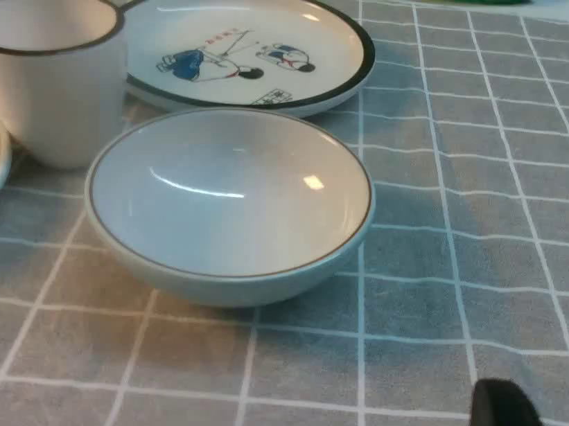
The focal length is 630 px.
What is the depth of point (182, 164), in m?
0.321
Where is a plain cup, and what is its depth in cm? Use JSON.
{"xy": [55, 106], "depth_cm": 31.0}
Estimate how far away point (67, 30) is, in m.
0.335
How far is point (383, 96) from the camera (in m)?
0.435
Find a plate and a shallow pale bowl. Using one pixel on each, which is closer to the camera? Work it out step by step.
Plate: at (261, 54), depth ~ 45.0 cm
Shallow pale bowl: at (230, 192), depth ~ 33.1 cm
Comparison: 33.1 < 45.0
Answer: shallow pale bowl
